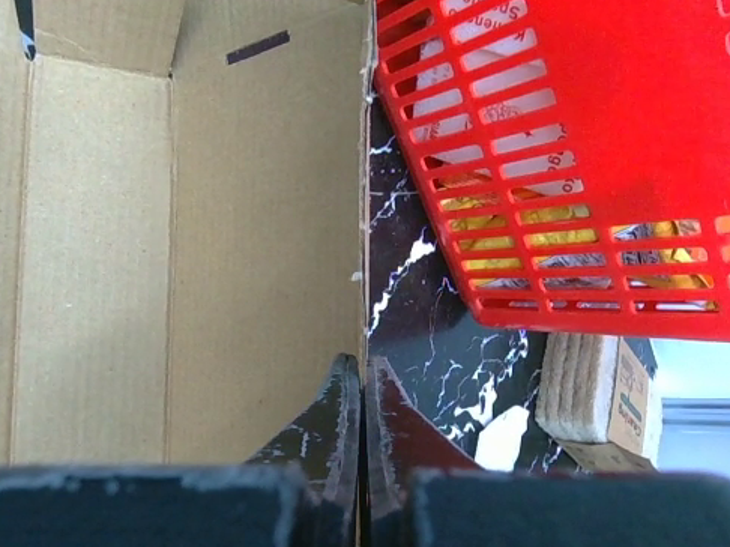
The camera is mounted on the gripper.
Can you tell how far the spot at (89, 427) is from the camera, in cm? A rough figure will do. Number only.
22
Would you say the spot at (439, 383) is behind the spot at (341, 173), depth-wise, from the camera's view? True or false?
true
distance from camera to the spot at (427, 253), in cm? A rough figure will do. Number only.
39
